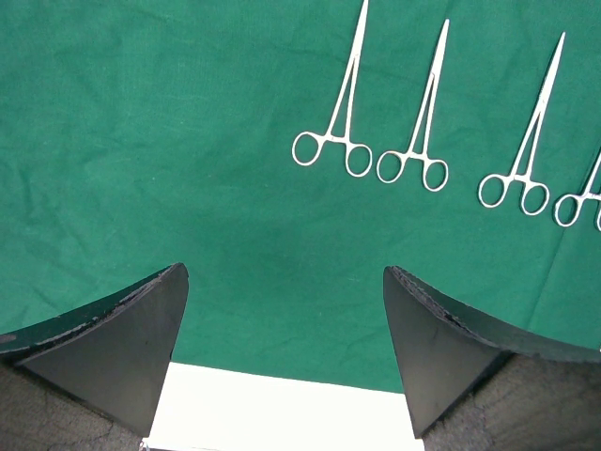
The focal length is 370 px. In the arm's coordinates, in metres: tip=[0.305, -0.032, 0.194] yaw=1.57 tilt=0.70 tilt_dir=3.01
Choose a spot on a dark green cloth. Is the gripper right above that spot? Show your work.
Dark green cloth: at (153, 116)
Spot straight below the gripper: (272, 211)
Gap right in the image: about -0.095 m
Gap up in the image: about 0.078 m
Image right, in the arm's axes = (cos(yaw), sin(yaw)) = (cos(1.57), sin(1.57)) = (0.001, 1.000)
Image up, in the arm's axes = (-sin(yaw), cos(yaw)) = (-1.000, 0.001)
Move = gap right * image right + gap up * image up = -0.095 * (0.001, 1.000) + 0.078 * (-1.000, 0.001) = (-0.078, -0.095) m
Target = tip + move = (0.305, -0.032) + (-0.078, -0.095) = (0.227, -0.127) m
Distance to move = sqrt((-0.078)^2 + (-0.095)^2) = 0.123 m
Lined up (within 0.02 m)? 0.123 >= 0.02, so no
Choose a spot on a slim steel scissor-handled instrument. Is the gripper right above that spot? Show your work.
Slim steel scissor-handled instrument: at (524, 178)
Spot straight below the gripper: (272, 211)
Gap right in the image: about 0.232 m
Gap up in the image: about 0.030 m
Image right, in the arm's axes = (cos(yaw), sin(yaw)) = (cos(1.57), sin(1.57)) = (0.001, 1.000)
Image up, in the arm's axes = (-sin(yaw), cos(yaw)) = (-1.000, 0.001)
Move = gap right * image right + gap up * image up = 0.232 * (0.001, 1.000) + 0.030 * (-1.000, 0.001) = (-0.030, 0.232) m
Target = tip + move = (0.305, -0.032) + (-0.030, 0.232) = (0.275, 0.200) m
Distance to move = sqrt((-0.030)^2 + 0.232^2) = 0.234 m
Lined up (within 0.02 m)? 0.234 >= 0.02, so no
